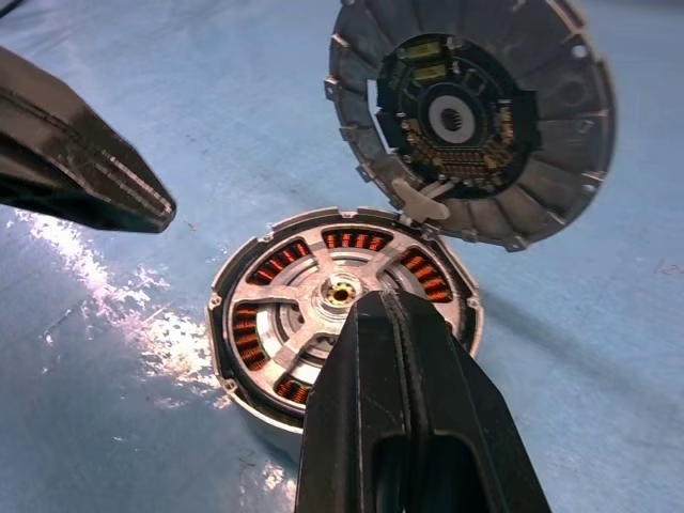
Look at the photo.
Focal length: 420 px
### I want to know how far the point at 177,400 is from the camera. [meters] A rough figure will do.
~0.17 m

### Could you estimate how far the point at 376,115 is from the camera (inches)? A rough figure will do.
~6 in

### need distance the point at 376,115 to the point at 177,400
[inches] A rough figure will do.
~5 in

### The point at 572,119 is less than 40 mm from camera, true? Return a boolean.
False

